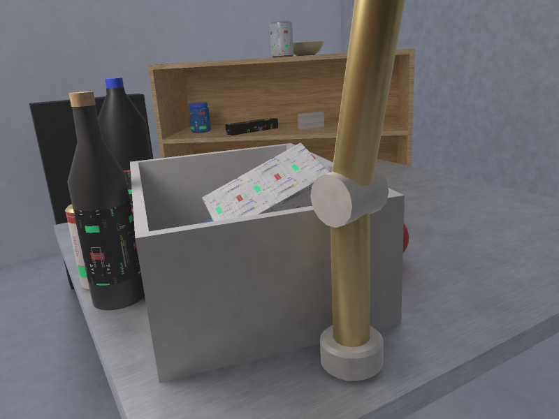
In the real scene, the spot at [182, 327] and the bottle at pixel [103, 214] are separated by 8.6 in, point to point.
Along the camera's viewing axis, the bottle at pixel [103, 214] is 24.6 in out.
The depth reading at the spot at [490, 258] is 29.7 in.
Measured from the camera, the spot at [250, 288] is 20.1 in away.
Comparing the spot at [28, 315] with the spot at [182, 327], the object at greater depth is the spot at [28, 315].
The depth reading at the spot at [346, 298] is 18.7 in.
